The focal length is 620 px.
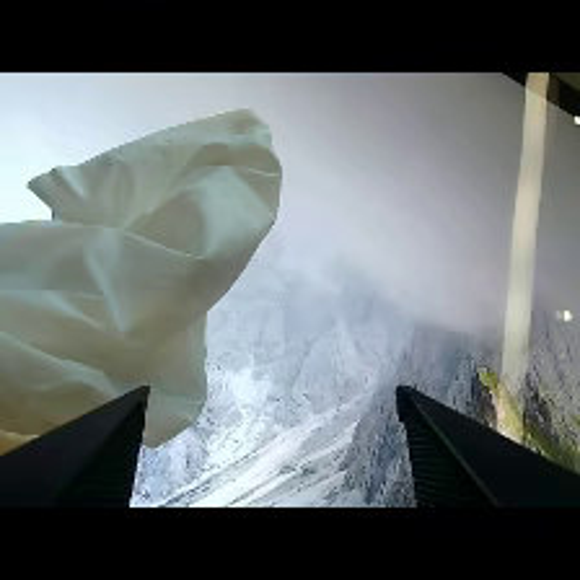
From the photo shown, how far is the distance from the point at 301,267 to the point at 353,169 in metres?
0.131

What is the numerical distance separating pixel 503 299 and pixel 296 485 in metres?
0.665

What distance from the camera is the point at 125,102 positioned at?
58.6cm

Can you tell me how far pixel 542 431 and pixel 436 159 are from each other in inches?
12.96

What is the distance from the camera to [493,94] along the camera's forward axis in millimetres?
774

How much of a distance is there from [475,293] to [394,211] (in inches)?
5.20

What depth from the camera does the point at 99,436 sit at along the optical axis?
129mm

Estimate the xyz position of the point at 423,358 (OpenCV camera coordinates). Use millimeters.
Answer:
(161, 61, 653)

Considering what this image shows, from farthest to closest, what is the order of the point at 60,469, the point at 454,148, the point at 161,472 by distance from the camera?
1. the point at 454,148
2. the point at 161,472
3. the point at 60,469

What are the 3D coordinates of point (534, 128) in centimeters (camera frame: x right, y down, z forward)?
(33.7, -22.0, 79.2)

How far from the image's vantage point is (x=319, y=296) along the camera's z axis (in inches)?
24.47

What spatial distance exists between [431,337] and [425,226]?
12.5cm

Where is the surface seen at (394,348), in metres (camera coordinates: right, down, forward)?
(0.129, 0.050, 0.643)

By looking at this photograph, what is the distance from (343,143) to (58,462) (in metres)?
0.599

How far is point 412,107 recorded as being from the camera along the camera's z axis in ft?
2.346

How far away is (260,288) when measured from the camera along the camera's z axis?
59.9 cm

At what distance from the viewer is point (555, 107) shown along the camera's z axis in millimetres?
818

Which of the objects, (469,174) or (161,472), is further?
(469,174)

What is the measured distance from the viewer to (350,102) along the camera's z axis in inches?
26.80

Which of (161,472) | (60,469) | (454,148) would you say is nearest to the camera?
(60,469)

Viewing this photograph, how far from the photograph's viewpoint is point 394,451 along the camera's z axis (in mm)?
615

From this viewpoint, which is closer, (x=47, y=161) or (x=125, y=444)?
(x=125, y=444)
